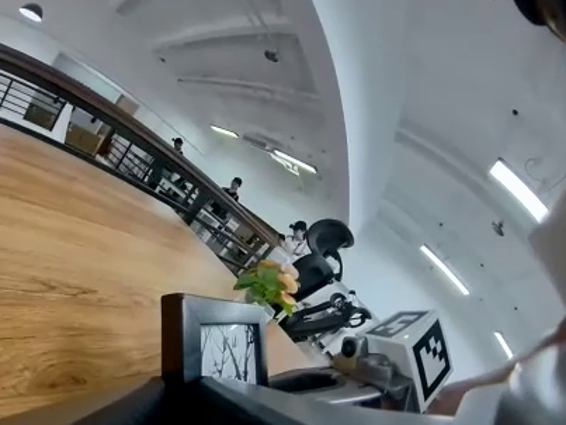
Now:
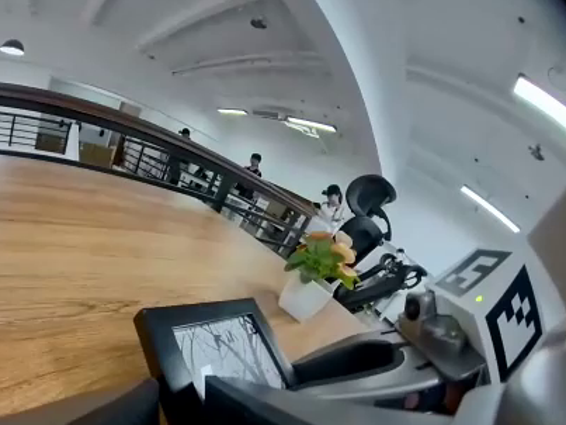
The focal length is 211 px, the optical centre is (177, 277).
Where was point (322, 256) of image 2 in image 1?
[268, 283]
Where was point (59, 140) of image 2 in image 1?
[50, 115]
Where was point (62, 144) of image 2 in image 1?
[51, 120]
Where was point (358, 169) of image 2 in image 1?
[327, 212]
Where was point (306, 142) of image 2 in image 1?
[286, 177]
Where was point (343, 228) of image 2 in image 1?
[296, 262]
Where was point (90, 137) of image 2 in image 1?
[81, 120]
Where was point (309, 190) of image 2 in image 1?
[278, 222]
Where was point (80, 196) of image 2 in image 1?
[60, 180]
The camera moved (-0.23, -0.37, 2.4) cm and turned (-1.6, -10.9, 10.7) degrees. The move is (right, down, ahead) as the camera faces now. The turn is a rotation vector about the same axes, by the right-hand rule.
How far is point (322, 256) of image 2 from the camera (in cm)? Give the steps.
Match in image 1: (268, 283)
Lens distortion: too large to triangulate
Estimated depth ≈ 26.6 cm
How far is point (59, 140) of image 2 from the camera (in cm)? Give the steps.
Match in image 1: (50, 115)
Lens distortion: too large to triangulate
Estimated depth ≈ 400.4 cm
